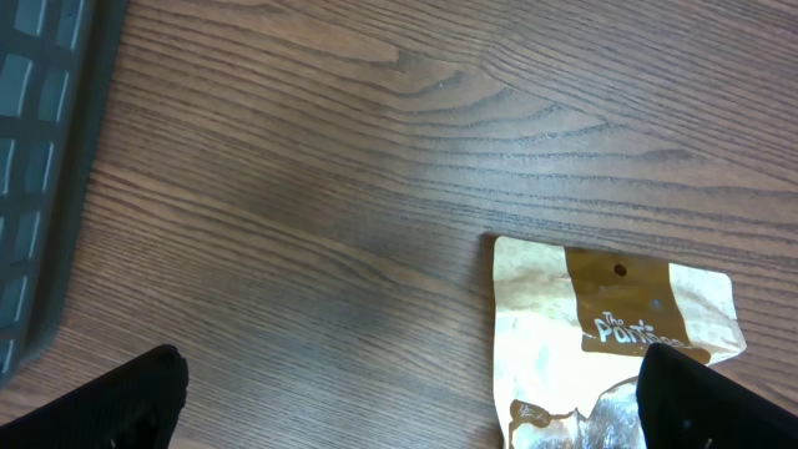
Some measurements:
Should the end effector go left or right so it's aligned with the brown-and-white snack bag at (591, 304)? From the hand's current position, the brown-and-white snack bag at (591, 304) is to the right.
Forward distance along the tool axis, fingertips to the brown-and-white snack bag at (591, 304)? The along-axis distance from the fingertips to the brown-and-white snack bag at (591, 304) works out to 127 millimetres.
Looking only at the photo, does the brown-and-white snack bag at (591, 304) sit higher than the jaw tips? Yes.
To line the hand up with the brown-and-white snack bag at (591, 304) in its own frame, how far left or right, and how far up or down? The alignment correction needed for the brown-and-white snack bag at (591, 304) in gripper coordinates is 115 millimetres right and 77 millimetres down.
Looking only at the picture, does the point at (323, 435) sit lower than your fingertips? Yes.
